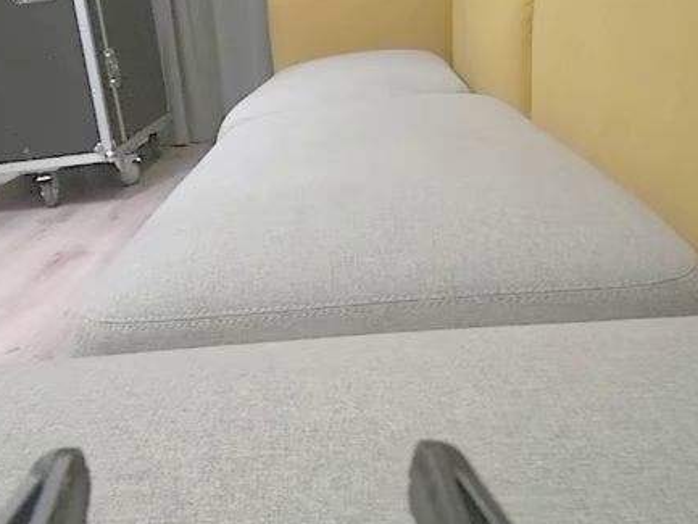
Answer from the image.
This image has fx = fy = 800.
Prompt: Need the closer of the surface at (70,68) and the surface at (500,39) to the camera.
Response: The surface at (500,39)

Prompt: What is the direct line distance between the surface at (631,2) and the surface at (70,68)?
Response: 2.00 meters

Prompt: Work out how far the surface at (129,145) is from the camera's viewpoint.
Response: 2.82 meters

